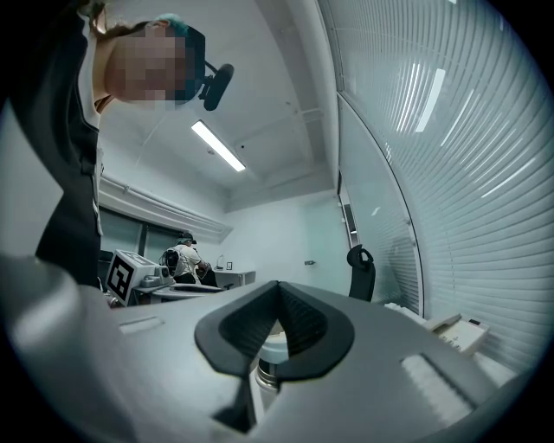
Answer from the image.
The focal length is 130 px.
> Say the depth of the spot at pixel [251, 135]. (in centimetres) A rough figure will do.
roughly 238 cm
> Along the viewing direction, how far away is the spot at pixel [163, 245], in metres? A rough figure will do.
roughly 2.28 m
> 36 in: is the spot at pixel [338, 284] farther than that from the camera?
yes
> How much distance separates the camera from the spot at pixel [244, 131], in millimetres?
roughly 2279 mm
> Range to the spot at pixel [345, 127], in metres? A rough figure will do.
roughly 1.04 m
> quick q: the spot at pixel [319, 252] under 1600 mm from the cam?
no
